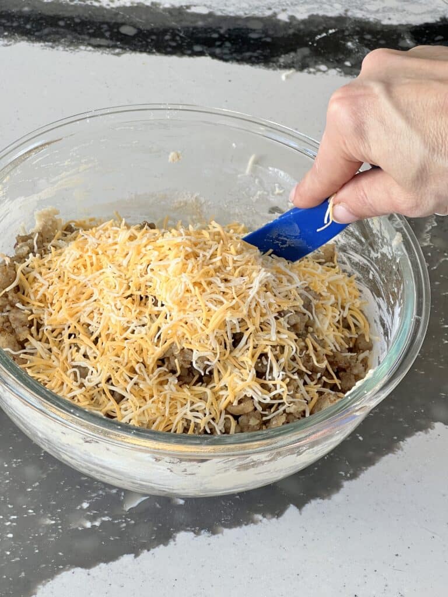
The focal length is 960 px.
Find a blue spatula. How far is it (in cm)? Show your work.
Location: (296, 232)
Edges: (246, 242), (345, 224)
Apparent span = sqrt((345 - 246)^2 + (242 - 224)^2) = 101 px
Real span: about 5.8 cm
Depth = focal length * real span / apparent span = 960 * 5.8 / 101 = 55.1 cm
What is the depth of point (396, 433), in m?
0.57
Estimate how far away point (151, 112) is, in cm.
61.5
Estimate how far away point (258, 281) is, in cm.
51.5
